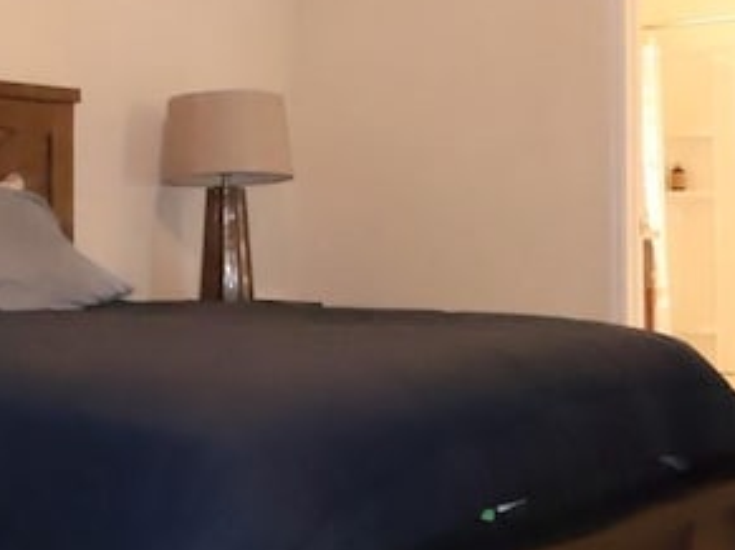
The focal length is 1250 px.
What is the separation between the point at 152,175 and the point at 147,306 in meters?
1.14

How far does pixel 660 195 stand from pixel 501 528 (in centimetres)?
488

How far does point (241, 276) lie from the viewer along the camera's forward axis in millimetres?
3829

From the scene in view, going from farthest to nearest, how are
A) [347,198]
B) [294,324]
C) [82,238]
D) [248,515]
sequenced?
[347,198] → [82,238] → [294,324] → [248,515]

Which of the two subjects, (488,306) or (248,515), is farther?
(488,306)

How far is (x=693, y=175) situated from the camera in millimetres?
6672

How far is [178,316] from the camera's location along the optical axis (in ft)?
8.59

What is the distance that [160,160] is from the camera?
4005mm

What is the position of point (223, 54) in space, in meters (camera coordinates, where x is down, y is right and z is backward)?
(-0.77, -0.50, -4.27)

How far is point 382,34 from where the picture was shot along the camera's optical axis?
174 inches

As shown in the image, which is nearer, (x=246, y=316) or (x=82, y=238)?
(x=246, y=316)

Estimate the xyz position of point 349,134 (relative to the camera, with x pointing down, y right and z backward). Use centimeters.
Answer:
(-51, -6, -451)

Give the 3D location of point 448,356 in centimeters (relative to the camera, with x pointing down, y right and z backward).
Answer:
(12, 12, -191)

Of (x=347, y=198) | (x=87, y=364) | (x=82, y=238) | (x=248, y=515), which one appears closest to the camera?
(x=248, y=515)

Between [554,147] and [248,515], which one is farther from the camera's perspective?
[554,147]

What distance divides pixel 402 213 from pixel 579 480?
255 cm

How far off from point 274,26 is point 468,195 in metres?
0.95

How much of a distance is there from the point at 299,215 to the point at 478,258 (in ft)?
2.42

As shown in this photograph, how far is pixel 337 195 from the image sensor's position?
455 cm

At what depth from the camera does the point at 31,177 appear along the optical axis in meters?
3.51

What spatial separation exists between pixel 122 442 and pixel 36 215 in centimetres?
177

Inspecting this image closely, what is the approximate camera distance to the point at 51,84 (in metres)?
3.65

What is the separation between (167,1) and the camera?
403cm
